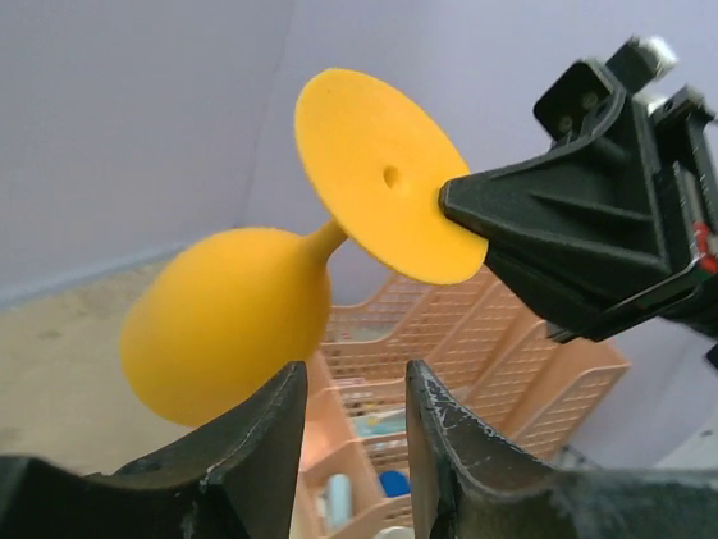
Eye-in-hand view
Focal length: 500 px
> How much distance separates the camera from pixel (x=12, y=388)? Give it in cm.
58.6cm
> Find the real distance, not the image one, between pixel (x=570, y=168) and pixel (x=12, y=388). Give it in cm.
65.0cm
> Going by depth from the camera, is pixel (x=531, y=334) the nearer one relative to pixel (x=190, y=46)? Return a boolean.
True
